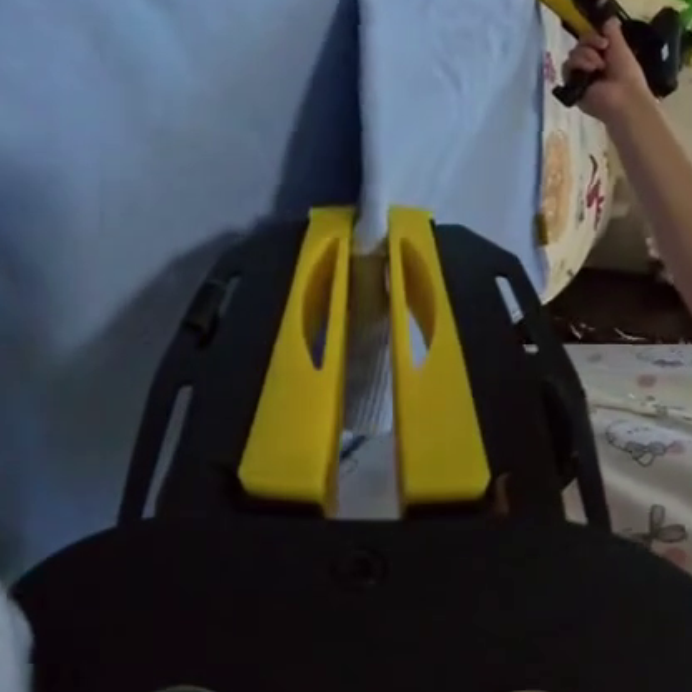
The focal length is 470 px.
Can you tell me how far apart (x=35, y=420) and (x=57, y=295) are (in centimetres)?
4.7

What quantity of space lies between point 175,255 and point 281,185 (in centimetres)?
6.4

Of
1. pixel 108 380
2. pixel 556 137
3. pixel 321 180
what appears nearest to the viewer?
pixel 108 380

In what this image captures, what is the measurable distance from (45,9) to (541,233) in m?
0.645

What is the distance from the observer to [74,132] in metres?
0.130

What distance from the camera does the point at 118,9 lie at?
0.122 m

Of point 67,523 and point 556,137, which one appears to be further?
point 556,137

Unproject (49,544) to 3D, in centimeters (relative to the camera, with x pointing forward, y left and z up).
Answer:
(16.9, 11.9, -9.0)

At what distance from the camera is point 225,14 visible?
0.154m

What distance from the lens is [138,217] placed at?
0.161 metres

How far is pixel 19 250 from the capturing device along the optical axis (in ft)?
0.427

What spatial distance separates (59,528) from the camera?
0.560 ft

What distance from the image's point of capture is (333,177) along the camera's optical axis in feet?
0.769

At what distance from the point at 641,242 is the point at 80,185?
5.674ft

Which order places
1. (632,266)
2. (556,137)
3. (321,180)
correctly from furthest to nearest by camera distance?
(632,266) → (556,137) → (321,180)

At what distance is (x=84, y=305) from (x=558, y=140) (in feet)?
2.458

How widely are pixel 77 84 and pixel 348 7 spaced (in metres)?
0.157

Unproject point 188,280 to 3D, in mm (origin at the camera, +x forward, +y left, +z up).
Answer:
(188, 65, 25)

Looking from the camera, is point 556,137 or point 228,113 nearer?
point 228,113

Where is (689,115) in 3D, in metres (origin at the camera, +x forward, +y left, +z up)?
(1.180, -1.180, 0.696)

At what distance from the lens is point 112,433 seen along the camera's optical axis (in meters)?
0.180

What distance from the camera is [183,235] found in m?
0.179
